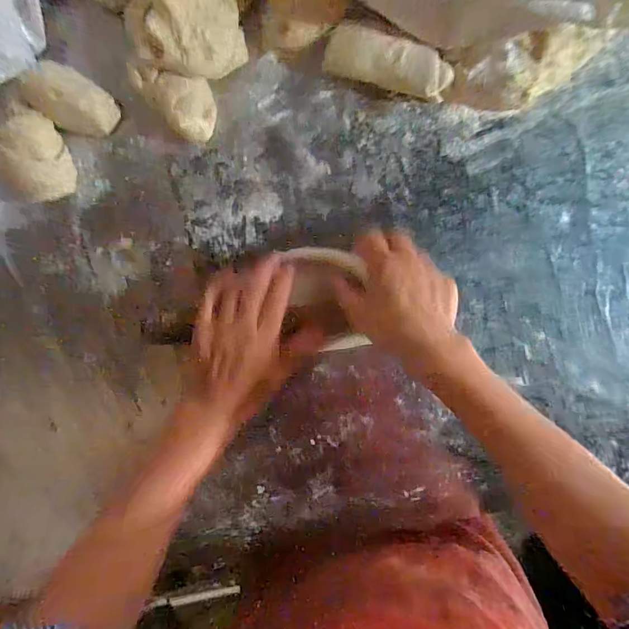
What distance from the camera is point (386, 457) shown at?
0.446 m

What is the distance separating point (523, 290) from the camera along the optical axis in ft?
1.400

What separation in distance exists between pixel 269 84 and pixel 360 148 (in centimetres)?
10.4

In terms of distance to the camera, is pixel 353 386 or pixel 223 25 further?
pixel 353 386

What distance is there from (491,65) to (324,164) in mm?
162

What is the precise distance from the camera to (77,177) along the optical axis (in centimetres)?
41.8

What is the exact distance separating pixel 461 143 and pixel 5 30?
0.418 m

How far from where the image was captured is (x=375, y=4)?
0.347m

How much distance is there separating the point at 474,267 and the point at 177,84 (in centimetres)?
32.2

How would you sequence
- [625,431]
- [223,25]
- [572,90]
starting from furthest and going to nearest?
1. [625,431]
2. [572,90]
3. [223,25]

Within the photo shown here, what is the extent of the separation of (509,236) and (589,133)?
115 mm

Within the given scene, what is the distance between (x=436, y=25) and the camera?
1.134ft

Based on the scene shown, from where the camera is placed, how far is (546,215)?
1.359 feet

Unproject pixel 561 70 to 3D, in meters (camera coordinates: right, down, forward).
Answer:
(0.213, -0.211, 0.367)

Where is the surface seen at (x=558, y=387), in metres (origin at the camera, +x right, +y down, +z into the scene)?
(0.248, 0.075, 0.431)

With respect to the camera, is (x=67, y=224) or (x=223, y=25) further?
(x=67, y=224)

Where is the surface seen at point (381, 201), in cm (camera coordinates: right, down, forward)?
(6.5, -10.9, 41.3)

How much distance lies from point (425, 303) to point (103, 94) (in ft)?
1.150

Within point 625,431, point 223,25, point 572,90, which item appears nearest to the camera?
point 223,25

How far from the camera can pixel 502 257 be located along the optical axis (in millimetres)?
423

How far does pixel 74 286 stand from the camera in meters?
0.442

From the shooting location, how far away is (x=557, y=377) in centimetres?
43.0
